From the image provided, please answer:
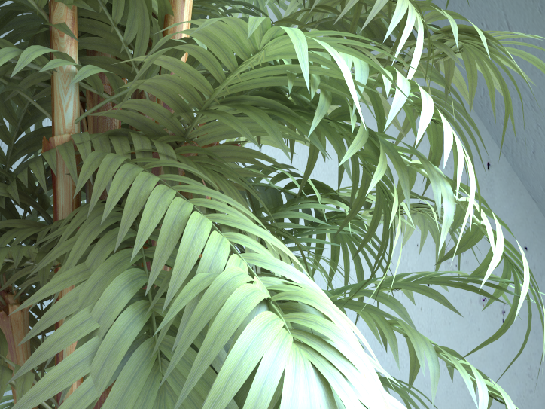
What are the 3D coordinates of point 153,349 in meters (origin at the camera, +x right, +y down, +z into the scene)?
(-0.06, 0.08, 0.36)

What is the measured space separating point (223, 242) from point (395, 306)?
0.24m

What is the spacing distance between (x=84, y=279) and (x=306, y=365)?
0.53 ft

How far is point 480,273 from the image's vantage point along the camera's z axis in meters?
0.66

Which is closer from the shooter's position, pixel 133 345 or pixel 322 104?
pixel 133 345

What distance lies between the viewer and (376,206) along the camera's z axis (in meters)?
0.59

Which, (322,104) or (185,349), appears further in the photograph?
(322,104)

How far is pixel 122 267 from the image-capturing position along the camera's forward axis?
41 centimetres

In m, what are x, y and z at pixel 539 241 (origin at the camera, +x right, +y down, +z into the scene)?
(0.75, 0.10, 1.91)

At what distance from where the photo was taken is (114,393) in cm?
35

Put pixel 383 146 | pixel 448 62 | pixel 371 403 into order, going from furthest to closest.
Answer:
pixel 448 62
pixel 383 146
pixel 371 403

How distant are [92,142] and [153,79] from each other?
0.09 meters

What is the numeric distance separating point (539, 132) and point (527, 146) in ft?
0.27

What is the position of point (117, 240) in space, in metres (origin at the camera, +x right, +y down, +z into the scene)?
(-0.09, 0.02, 0.40)

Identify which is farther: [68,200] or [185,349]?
[68,200]

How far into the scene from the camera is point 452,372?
71 centimetres

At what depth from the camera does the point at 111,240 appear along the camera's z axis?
1.39 feet

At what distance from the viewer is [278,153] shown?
175 centimetres

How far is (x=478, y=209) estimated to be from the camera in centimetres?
52

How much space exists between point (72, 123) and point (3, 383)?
22cm

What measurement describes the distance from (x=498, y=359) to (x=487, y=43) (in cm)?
141

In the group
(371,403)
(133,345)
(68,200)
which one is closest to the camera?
(371,403)

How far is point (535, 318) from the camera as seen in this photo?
6.24 ft
